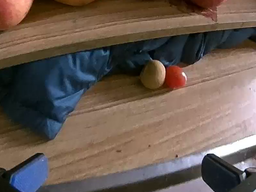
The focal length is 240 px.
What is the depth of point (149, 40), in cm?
23.3
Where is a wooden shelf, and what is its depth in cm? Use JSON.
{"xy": [123, 22], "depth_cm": 21.3}
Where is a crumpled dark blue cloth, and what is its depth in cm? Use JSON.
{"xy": [58, 86], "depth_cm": 19.9}
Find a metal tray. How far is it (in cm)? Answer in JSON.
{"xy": [155, 184], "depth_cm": 19.6}
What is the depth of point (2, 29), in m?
0.175
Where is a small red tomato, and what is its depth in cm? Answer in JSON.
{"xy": [175, 77], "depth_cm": 25.3}
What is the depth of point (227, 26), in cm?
25.2
